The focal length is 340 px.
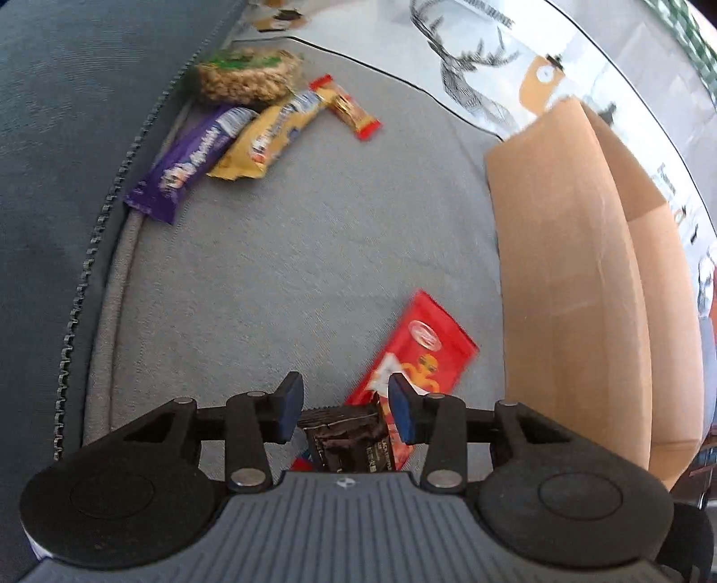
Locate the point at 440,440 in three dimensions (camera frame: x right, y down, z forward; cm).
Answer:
(2.2, 3.4, 7.4)

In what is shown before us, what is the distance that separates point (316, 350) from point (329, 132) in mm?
173

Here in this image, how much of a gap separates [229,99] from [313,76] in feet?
0.326

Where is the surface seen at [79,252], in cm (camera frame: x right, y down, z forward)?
(-12.5, -2.2, 11.6)

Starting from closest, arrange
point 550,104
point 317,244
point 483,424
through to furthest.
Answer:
point 483,424 < point 317,244 < point 550,104

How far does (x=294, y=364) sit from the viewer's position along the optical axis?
0.637 ft

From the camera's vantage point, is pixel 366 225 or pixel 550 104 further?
pixel 550 104

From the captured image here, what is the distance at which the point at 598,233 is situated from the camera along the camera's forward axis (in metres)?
0.185

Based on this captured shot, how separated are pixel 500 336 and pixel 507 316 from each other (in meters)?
0.018

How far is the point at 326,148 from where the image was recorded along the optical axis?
0.242m

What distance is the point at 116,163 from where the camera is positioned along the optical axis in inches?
5.26

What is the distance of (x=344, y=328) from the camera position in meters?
0.211

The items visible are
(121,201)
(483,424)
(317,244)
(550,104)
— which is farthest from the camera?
(550,104)

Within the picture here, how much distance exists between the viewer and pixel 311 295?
20.9cm

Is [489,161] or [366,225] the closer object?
[366,225]

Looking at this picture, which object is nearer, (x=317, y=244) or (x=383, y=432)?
(x=383, y=432)

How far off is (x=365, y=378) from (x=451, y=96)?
1.126 feet

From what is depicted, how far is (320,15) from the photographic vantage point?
27.9 centimetres

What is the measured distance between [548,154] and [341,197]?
0.190 meters

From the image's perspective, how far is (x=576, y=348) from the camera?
0.194 meters

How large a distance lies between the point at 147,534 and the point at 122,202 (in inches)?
7.21

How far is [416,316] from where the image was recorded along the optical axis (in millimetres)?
223

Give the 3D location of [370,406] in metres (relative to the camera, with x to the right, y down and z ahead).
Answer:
(0.013, 0.059, 0.179)
